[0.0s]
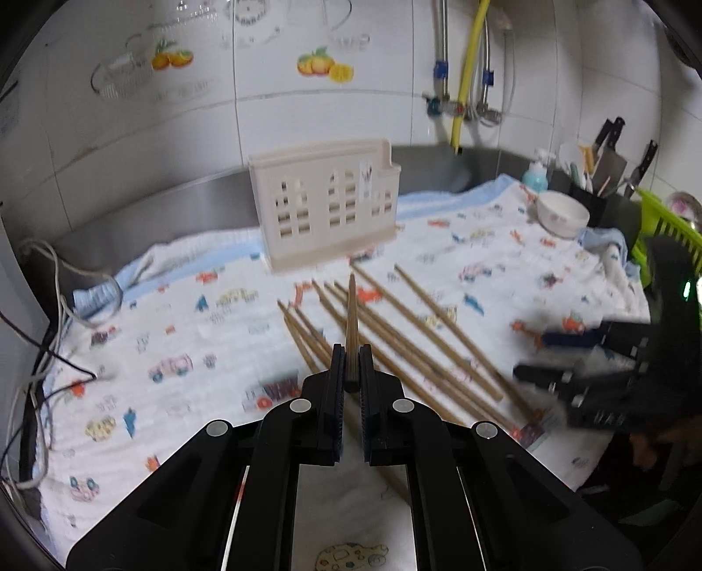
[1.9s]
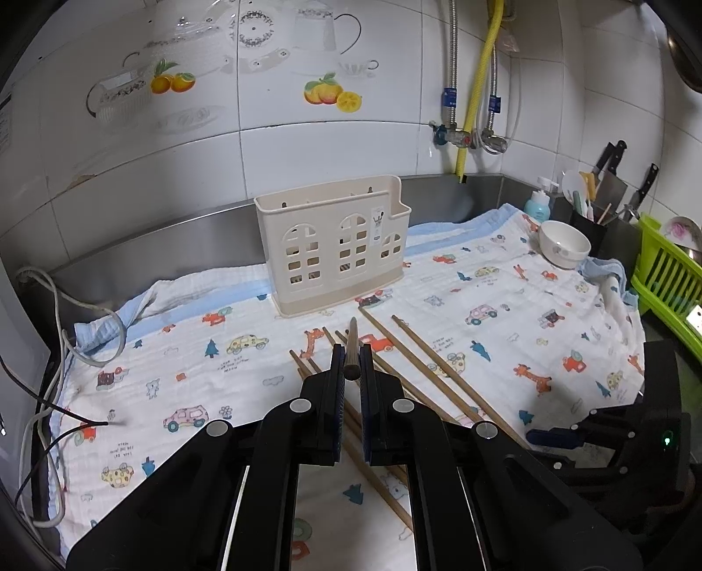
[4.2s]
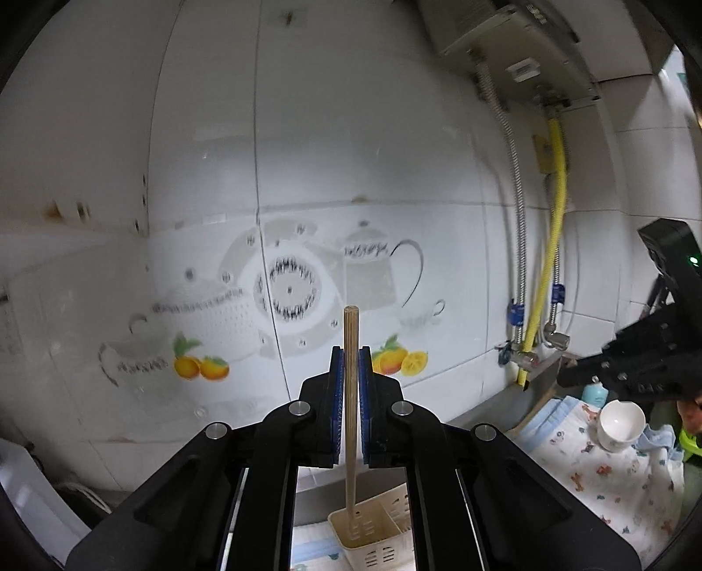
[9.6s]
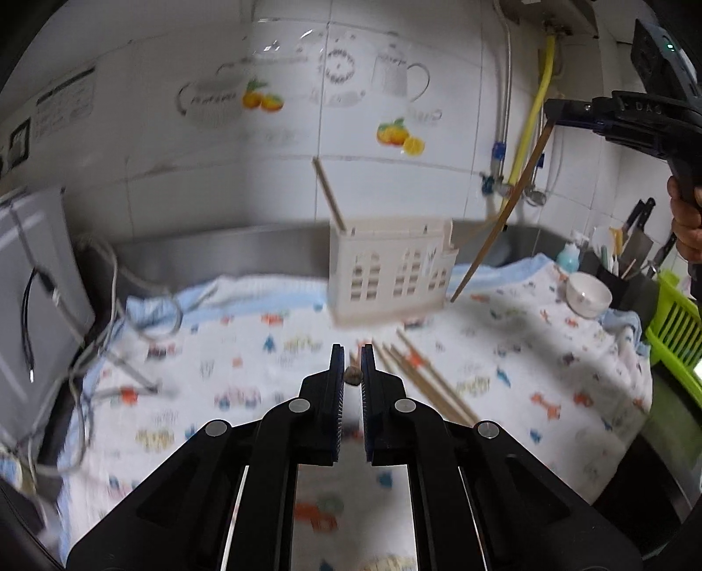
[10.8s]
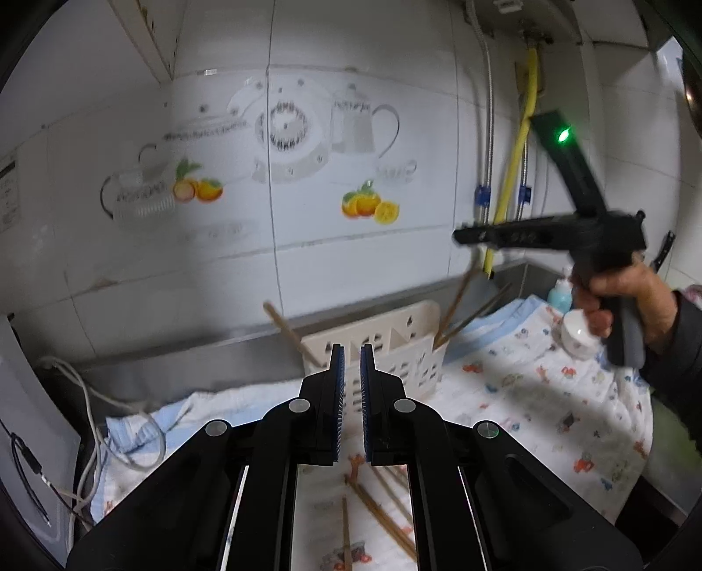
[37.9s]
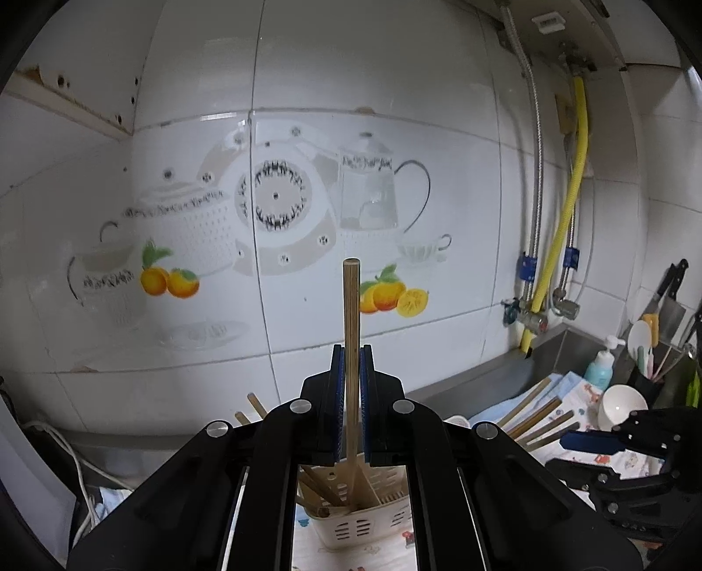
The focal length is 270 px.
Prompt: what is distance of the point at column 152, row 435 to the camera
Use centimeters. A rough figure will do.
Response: Roughly 24 centimeters.

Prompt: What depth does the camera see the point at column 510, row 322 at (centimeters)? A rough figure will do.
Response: Around 41 centimeters.

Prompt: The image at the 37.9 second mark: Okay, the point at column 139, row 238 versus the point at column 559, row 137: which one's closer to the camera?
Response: The point at column 139, row 238 is closer to the camera.

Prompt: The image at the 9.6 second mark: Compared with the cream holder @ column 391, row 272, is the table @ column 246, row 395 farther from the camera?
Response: Nope.

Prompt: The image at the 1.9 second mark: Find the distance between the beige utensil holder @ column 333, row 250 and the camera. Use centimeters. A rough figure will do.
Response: Roughly 31 centimeters from the viewpoint.

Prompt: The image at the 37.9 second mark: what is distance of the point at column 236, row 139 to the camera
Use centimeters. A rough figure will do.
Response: Estimated at 21 centimeters.

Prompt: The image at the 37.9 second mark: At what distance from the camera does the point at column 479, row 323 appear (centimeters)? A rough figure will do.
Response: Its depth is about 39 centimeters.

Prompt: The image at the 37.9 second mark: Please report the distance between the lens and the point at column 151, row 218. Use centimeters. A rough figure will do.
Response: Approximately 20 centimeters.

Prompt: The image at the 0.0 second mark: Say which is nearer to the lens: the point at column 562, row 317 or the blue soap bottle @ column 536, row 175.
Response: Pretty sure it's the point at column 562, row 317.

